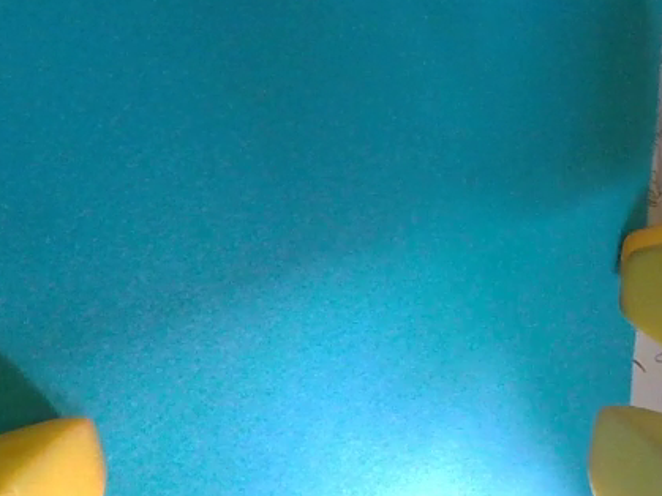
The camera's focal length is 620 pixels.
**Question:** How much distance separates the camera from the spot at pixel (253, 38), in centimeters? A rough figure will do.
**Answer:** 10

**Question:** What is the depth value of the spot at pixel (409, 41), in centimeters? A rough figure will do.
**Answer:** 12

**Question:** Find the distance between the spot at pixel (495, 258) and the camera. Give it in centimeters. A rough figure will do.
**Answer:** 15

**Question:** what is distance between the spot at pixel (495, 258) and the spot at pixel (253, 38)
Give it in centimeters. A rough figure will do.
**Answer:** 8

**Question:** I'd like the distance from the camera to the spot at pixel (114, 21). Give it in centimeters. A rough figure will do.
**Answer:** 8

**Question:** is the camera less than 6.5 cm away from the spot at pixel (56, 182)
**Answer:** Nope.

